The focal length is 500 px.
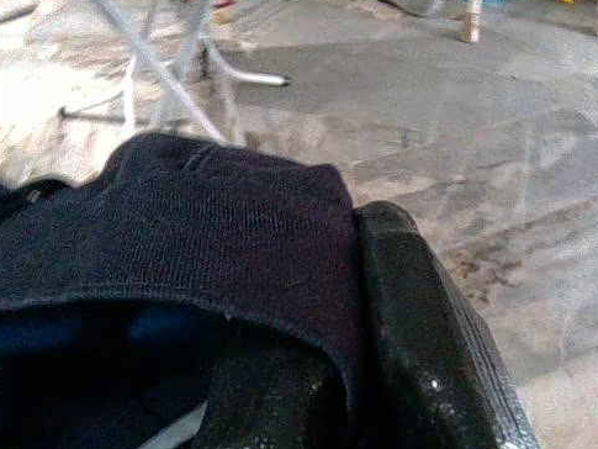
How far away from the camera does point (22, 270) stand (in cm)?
7.6

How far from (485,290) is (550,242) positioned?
22.1 centimetres

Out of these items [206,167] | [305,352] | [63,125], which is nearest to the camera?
[305,352]

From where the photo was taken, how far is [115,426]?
99 millimetres

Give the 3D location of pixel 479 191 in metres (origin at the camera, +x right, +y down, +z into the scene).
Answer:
(0.430, -0.078, 1.180)

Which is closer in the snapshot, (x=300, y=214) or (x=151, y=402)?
(x=300, y=214)

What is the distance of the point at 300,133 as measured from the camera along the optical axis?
4.180 feet

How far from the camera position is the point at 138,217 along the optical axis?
0.073 meters

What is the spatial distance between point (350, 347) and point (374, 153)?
3.975 feet

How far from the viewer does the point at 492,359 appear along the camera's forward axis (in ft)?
0.197

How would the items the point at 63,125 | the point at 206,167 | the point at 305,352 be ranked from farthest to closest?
the point at 63,125
the point at 206,167
the point at 305,352

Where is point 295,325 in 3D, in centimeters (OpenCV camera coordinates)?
(0.0, 1.2, 5.9)

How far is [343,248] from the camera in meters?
0.074

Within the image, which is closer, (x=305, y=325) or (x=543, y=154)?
(x=305, y=325)

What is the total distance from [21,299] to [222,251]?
0.099ft

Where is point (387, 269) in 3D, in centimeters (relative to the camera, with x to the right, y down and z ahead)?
(1.2, 0.6, 6.6)

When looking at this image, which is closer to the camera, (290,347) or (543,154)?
(290,347)

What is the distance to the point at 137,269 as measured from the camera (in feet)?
0.213

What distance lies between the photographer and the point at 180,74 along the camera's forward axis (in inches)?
33.10

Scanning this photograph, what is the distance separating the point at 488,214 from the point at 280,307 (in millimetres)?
1163

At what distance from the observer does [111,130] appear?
1253mm

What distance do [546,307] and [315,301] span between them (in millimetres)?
1066
